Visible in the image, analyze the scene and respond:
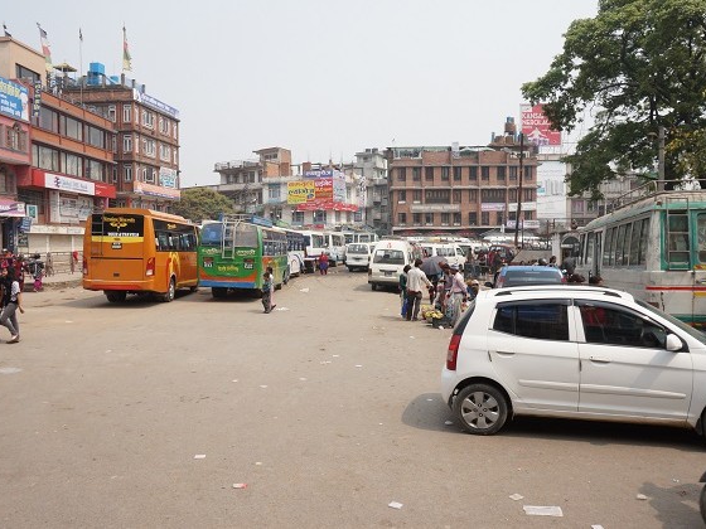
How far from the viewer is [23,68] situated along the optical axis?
135ft

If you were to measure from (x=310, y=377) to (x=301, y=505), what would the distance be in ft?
15.8

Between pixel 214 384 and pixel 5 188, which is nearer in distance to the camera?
pixel 214 384

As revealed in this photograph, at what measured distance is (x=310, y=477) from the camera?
5.27 metres

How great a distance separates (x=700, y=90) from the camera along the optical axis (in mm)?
22717

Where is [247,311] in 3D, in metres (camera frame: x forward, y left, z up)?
(18.79, 3.13, -1.41)

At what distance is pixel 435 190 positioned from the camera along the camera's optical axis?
79368 millimetres

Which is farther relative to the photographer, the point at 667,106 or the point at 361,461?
the point at 667,106

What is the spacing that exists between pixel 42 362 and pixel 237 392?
4.17m

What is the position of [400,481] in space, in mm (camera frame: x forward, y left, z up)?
(5204, -393, -1804)

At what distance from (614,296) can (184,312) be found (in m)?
13.9

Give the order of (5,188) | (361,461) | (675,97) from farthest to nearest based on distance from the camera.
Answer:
(5,188) > (675,97) > (361,461)

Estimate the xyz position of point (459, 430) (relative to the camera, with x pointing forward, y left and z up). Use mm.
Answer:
(6755, -1150, -1789)

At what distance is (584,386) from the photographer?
630cm

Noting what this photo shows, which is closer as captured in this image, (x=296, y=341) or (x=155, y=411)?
(x=155, y=411)

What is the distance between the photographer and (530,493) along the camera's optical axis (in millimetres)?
4972

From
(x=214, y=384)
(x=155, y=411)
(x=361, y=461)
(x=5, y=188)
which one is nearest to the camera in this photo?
(x=361, y=461)

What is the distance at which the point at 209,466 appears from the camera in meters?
5.54

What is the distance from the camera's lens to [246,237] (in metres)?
21.3

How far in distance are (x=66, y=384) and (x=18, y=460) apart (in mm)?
3270

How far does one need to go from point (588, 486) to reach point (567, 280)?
1165 cm

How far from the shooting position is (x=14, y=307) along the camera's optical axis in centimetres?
1227

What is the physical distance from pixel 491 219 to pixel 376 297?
56.8 m
